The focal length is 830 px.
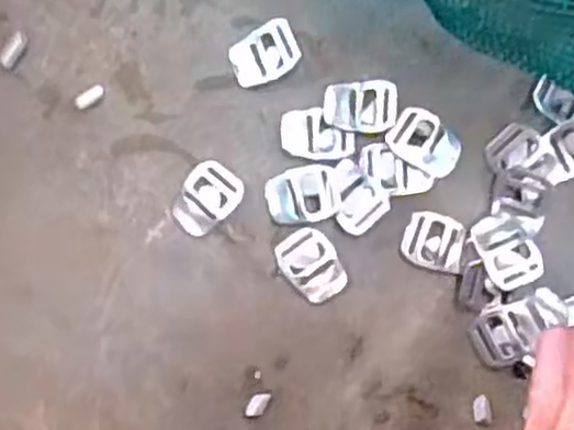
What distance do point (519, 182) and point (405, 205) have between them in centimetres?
6.1

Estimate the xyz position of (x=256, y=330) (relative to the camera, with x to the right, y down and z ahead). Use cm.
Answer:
(-1.7, 6.3, 45.1)

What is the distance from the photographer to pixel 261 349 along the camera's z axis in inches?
17.73

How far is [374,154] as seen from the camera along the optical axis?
44.3 cm

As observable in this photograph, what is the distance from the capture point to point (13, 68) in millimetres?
469

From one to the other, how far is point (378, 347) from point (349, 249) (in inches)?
2.16

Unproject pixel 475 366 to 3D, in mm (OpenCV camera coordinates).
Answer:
(100, 81, 438)

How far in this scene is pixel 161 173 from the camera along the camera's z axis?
0.46 meters

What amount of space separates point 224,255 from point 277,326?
48 mm

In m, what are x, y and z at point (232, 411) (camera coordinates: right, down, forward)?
(-0.030, 0.106, 0.450)

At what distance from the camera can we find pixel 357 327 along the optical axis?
0.45 metres

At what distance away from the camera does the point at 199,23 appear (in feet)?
1.52

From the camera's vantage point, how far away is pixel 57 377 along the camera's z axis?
459 millimetres

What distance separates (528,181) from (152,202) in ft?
0.67

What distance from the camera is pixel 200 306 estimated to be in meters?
0.46

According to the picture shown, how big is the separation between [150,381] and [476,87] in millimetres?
241

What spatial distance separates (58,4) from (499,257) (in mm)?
282

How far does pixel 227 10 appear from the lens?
0.46 meters
